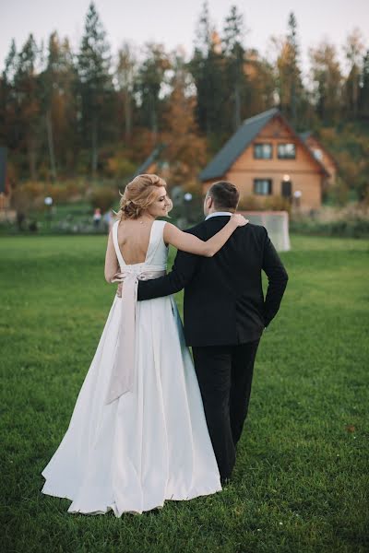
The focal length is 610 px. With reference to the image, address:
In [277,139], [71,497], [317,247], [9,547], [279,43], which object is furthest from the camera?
[279,43]

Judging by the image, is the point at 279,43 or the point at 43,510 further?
the point at 279,43

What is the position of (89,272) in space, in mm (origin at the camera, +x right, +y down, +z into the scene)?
(-2872, -126, 18438)

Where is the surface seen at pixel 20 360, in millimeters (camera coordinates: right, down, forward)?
(-2219, 1144, 8227)

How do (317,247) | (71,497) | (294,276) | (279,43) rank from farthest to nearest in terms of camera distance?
1. (279,43)
2. (317,247)
3. (294,276)
4. (71,497)

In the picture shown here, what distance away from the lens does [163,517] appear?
3.88 metres

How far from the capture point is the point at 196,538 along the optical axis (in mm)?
3672

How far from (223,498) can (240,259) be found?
5.40ft

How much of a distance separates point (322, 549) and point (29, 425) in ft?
10.4

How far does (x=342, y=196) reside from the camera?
149 ft

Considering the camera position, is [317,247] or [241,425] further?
[317,247]

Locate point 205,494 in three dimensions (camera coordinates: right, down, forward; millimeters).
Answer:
(143, 1505, 4188)

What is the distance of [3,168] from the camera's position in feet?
152

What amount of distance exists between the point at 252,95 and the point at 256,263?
76.3m

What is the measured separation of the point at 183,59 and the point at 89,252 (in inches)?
2297

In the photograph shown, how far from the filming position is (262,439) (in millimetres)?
5312

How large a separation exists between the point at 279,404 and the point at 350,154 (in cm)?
6518

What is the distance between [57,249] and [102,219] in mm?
18141

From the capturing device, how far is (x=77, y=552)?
3.49m

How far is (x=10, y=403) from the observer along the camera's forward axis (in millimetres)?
6426

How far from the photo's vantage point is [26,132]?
230 ft

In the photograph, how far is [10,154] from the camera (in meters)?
70.2
